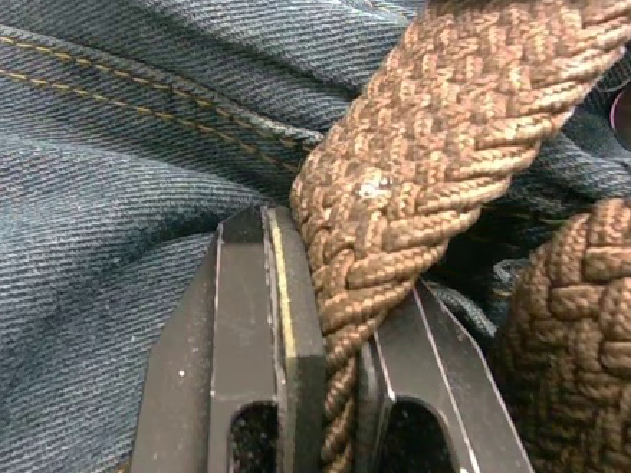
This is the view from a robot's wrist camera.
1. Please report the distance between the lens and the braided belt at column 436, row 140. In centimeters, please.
I'd estimate 6.5 cm.
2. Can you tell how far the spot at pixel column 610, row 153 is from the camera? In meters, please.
0.093 m from the camera.
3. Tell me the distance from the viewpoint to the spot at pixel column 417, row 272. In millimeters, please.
I'd say 64 mm.
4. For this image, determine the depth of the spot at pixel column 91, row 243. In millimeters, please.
Roughly 81 mm from the viewpoint.
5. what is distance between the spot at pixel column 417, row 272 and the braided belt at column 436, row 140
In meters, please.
Around 0.015 m.
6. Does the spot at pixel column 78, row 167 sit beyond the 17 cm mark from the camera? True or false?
false
